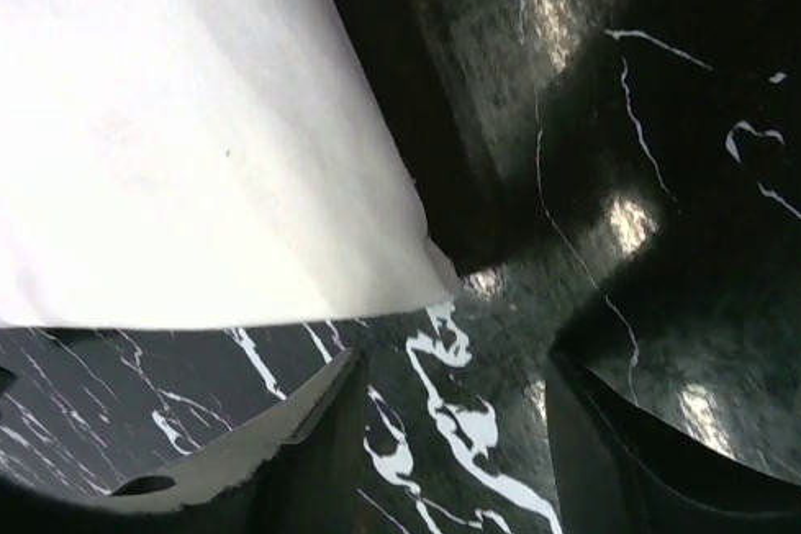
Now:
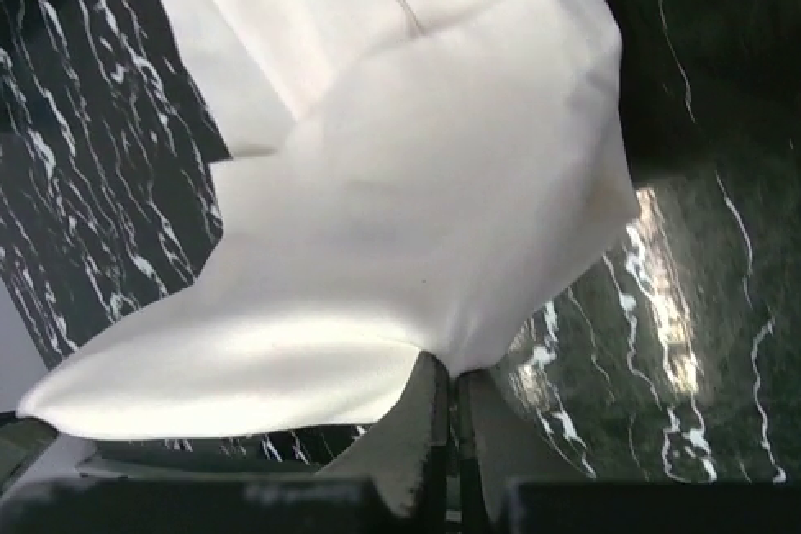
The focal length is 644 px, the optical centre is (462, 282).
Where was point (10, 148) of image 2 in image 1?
out of view
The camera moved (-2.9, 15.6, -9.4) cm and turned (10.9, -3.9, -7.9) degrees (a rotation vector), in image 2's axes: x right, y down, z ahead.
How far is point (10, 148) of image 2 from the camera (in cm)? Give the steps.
Same point in image 1: out of view, so can't triangulate
Depth ~ 57.3 cm
